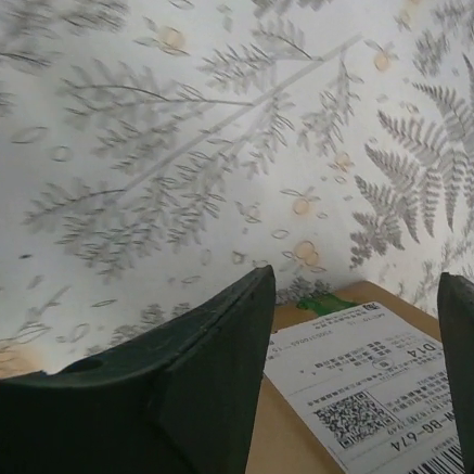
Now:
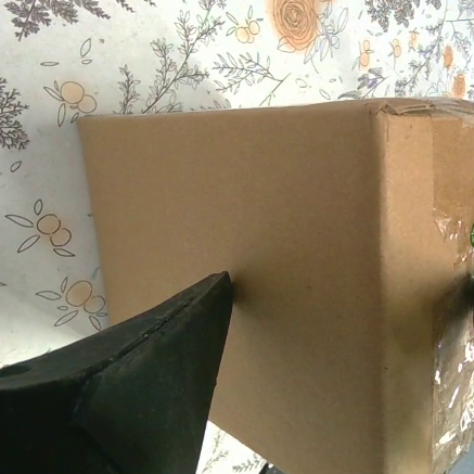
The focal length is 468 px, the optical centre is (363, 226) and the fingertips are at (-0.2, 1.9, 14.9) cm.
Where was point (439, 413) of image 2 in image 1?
out of view
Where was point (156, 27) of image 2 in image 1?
[430, 251]
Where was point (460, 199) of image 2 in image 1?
out of view
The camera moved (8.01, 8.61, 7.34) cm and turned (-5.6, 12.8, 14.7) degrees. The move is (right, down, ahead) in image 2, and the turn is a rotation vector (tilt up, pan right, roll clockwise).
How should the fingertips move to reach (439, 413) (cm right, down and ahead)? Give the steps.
Same point in image 1: out of view, so can't triangulate
Depth ≈ 13.9 cm
Right of the camera = (x − centre x) × depth / focal length = (439 − 363) × 13.9 / 468 = 2.3 cm
Down from the camera = (y − centre y) × depth / focal length = (413 − 226) × 13.9 / 468 = 5.6 cm
Offset = (right, down, depth) − fingertips = (2.3, 5.6, 13.9) − (-0.2, 1.9, 14.9) = (2.5, 3.7, -1.0) cm
Is that point where the fingertips would close? maybe
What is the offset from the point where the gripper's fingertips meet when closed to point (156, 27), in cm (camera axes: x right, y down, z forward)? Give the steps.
Same point in image 1: (430, 251)
Lens distortion: small
Corrected for the turn = (430, 251) rotated by (5.6, -12.8, -14.7) degrees = (324, 201)
Parallax in y = 201 − 27 = 174 px
Pixels from centre = 201 − 226 = -25 px
Depth = (focal length × move down − pixels from centre × move ahead) / parallax = (468 × 8.61 − (-25) × 7.34) / 174 = (4029.48 − (-183.5)) / 174 = 4212.98 / 174 = 24.2 cm
Right of the camera = (x − centre x) × depth / focal length = (156 − 363) × 24.2 / 468 = -10.7 cm
Down from the camera = (y − centre y) × depth / focal length = (27 − 226) × 24.2 / 468 = -10.3 cm
Offset = (right, down, depth) − fingertips = (-10.7, -10.3, 24.2) − (-0.2, 1.9, 14.9) = (-10.5, -12.2, 9.3) cm
Is that point where the fingertips would close? no
